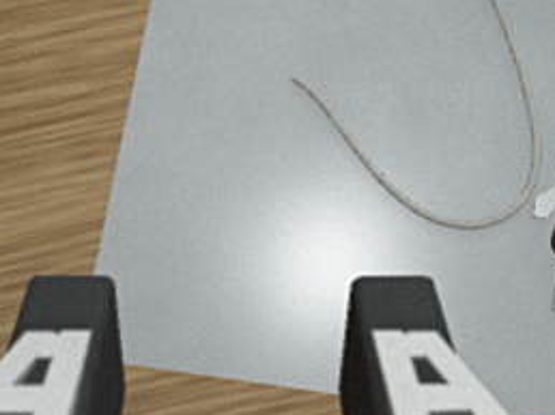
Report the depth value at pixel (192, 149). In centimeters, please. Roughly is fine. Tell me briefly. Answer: Depth: 37 centimetres.
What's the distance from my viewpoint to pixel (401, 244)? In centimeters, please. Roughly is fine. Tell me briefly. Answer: 37 centimetres from the camera.
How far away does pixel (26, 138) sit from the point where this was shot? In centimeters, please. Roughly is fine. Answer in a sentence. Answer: Its depth is about 37 centimetres.
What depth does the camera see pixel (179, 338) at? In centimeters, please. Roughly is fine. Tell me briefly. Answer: Approximately 35 centimetres.
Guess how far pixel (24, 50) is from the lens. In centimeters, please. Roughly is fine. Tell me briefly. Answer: Somewhere near 39 centimetres.
